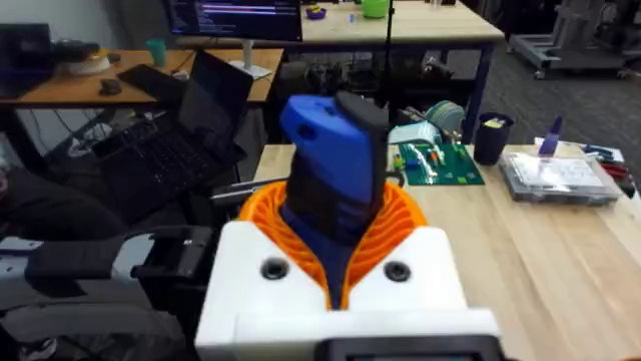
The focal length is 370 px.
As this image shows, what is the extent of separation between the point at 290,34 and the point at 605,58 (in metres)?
4.68

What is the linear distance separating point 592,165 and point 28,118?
9.757 ft

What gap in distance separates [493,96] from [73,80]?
3767 mm

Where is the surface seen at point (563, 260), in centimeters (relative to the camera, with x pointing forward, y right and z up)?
(62.6, 40.2, -14.5)

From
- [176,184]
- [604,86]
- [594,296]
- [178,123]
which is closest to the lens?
[594,296]

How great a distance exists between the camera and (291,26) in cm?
140.4

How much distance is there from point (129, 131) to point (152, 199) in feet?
1.10

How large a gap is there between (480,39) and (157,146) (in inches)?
82.52

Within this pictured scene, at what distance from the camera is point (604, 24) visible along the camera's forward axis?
4.58 m

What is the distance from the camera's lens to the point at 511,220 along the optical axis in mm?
711

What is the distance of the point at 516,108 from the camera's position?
3711 millimetres

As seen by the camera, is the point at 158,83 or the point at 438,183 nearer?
the point at 438,183

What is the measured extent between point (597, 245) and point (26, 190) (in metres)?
1.70

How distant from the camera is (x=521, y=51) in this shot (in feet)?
15.79

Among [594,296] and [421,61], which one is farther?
[421,61]

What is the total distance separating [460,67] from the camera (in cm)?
439.4

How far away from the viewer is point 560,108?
370.6cm

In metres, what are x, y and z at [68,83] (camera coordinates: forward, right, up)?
(1.573, -1.091, 0.386)

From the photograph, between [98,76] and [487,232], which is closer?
[487,232]

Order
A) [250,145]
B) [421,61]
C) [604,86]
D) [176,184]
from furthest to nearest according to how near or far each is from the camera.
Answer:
1. [604,86]
2. [421,61]
3. [250,145]
4. [176,184]

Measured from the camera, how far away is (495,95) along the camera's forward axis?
13.134 ft

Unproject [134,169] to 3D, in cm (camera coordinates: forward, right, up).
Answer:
(86.8, -44.7, 1.1)

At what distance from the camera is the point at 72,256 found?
1.236 feet
